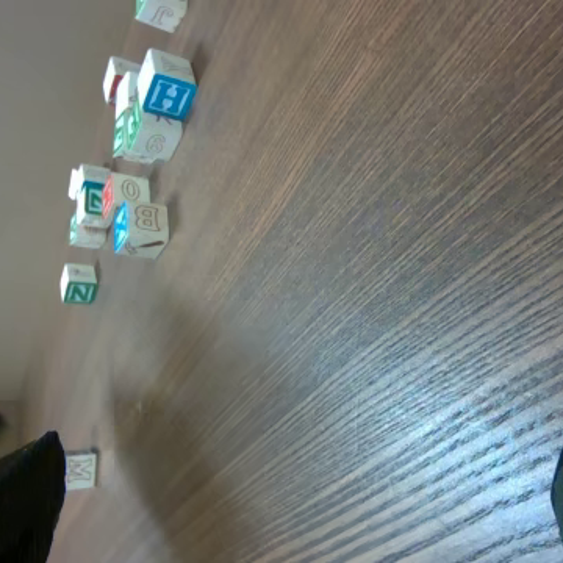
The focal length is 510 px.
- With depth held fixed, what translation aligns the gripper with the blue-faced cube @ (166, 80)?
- 0.095 m left; 0.053 m up
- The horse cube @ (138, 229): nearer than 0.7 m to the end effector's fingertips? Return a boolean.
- True
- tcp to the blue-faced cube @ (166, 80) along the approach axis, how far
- Around 0.283 m
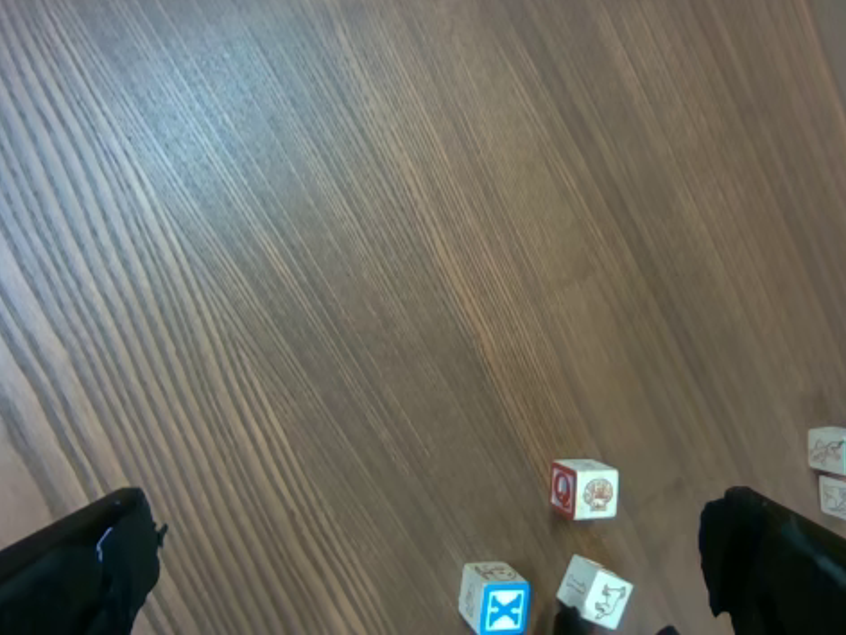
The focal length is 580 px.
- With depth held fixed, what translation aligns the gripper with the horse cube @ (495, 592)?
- 0.033 m right; 0.214 m down
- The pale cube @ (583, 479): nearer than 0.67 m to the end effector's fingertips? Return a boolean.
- True
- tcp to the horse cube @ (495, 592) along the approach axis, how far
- Around 0.155 m
